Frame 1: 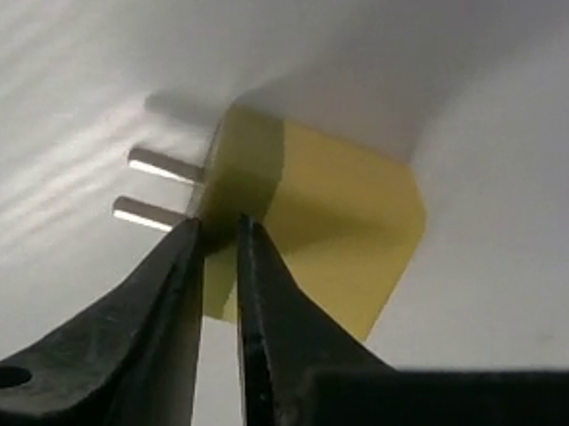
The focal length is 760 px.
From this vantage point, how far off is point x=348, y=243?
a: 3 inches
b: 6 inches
b
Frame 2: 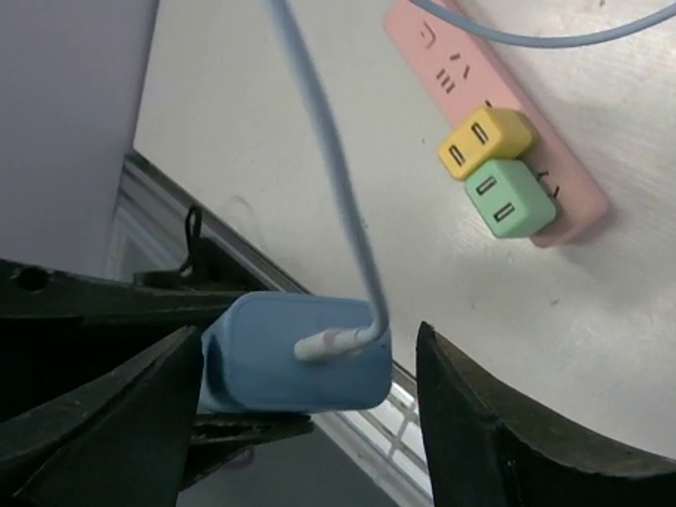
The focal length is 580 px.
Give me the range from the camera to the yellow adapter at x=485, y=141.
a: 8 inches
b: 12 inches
b
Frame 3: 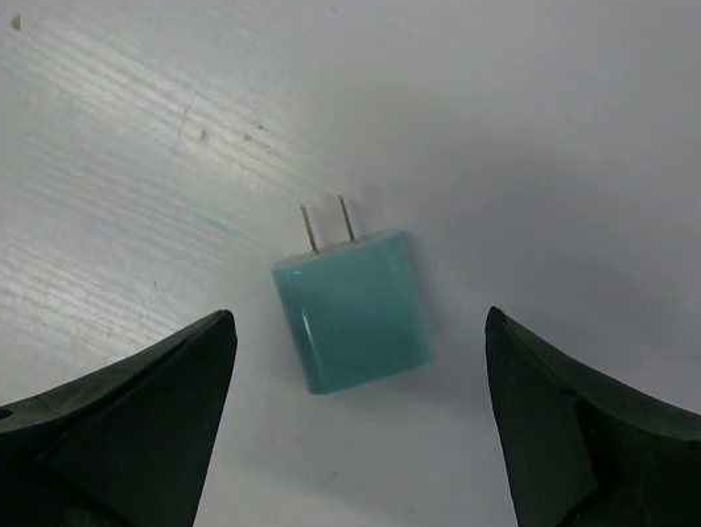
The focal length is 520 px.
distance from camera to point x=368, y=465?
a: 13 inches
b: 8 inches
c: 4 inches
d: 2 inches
b
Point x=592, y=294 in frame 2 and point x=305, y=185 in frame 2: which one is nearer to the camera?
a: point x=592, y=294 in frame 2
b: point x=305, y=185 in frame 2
a
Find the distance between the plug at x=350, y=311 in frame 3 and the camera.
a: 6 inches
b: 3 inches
a
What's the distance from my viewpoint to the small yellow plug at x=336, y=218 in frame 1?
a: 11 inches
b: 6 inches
b
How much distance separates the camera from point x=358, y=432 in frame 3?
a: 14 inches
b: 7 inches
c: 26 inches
b
